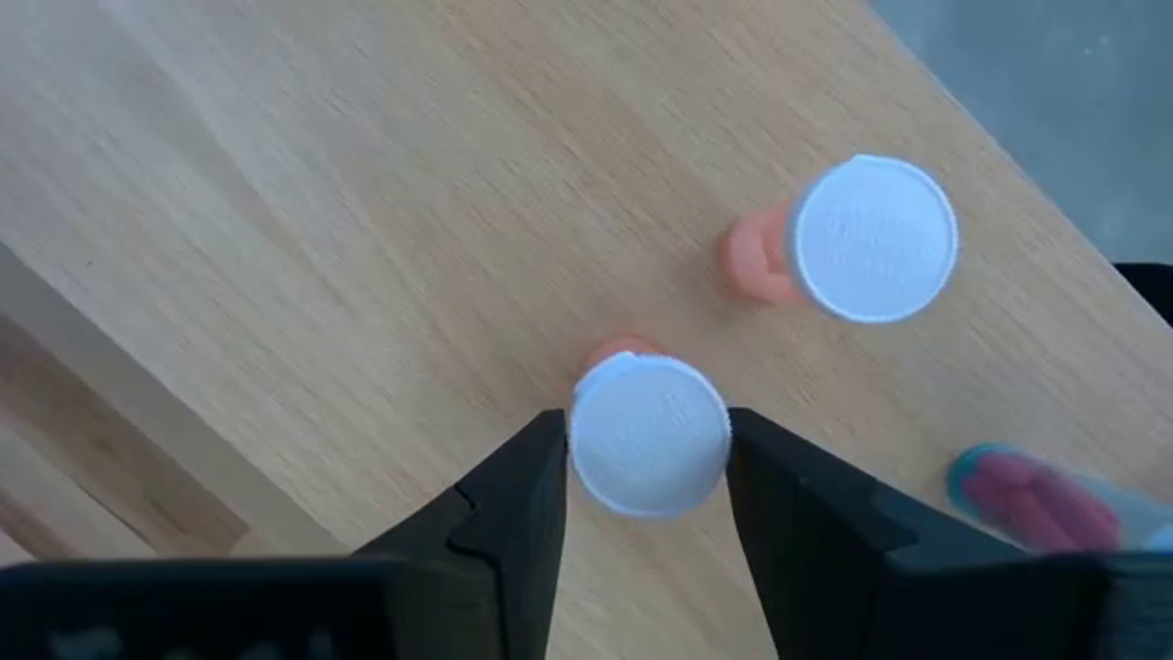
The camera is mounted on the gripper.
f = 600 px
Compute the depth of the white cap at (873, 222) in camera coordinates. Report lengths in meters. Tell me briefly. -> The white cap at (873, 222) appears at a camera distance of 0.092 m.
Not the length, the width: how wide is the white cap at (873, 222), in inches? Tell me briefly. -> From the image, the width of the white cap at (873, 222) is estimated at 1.1 in.
